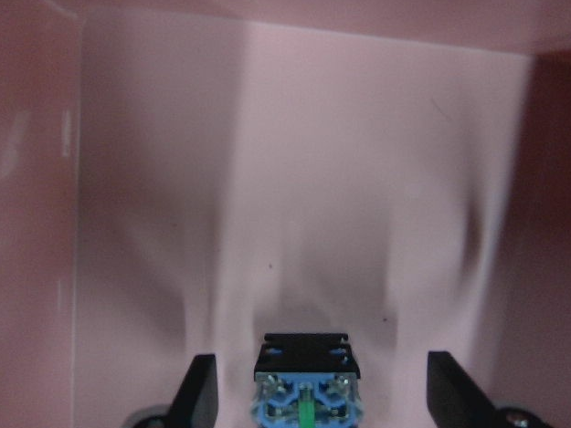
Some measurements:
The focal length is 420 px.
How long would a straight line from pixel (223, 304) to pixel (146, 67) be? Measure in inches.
3.5 inches
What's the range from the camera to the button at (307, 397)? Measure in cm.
13.7 centimetres
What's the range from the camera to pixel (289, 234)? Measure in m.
0.156 metres
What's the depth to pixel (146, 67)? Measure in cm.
14.7 centimetres
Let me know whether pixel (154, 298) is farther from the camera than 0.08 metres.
Yes
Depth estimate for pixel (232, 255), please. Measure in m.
0.158 metres
